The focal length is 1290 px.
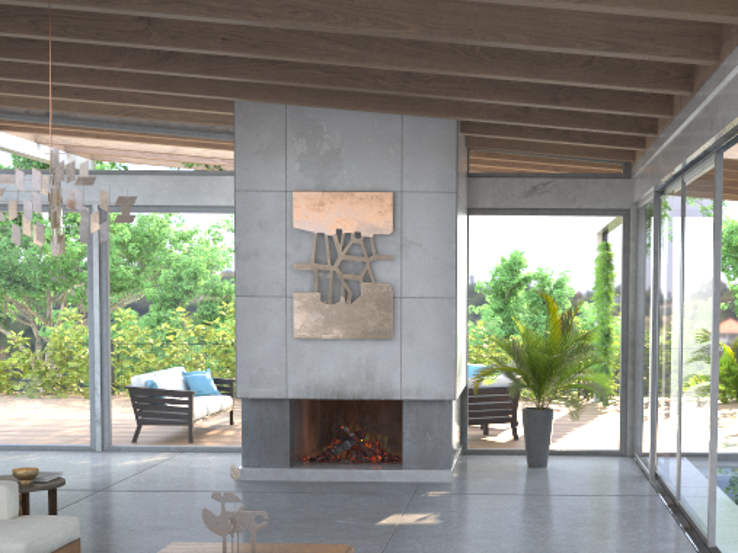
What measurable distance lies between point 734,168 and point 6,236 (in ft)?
28.5

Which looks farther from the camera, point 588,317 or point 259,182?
point 588,317

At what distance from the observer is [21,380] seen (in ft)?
47.9

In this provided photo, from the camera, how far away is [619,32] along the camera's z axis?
7.68 metres

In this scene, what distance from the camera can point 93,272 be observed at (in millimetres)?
14458

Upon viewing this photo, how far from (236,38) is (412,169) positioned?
10.4 ft

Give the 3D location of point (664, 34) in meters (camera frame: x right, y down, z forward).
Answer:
(1.75, -1.43, 7.65)

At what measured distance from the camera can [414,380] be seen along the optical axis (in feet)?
39.2

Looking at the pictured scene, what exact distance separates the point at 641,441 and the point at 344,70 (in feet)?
16.9

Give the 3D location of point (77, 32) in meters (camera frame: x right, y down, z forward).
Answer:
(-1.97, -1.65, 9.28)

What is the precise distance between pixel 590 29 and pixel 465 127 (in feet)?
15.4

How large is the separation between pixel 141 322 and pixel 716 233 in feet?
24.8

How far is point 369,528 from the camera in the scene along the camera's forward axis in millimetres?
9536

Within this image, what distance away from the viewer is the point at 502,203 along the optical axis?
13.9 meters

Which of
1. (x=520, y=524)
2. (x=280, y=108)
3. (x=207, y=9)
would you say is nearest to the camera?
(x=207, y=9)

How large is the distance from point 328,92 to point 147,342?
431cm

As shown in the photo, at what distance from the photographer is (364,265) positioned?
1198cm

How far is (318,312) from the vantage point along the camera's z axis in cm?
1201

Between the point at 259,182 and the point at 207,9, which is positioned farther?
the point at 259,182

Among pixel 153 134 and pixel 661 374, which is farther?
pixel 153 134

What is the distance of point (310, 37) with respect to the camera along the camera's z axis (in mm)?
9090

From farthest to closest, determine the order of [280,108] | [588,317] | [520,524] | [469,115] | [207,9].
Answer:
[588,317]
[280,108]
[469,115]
[520,524]
[207,9]

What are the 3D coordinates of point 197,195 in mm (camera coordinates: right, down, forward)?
(-1831, -855, 14335)
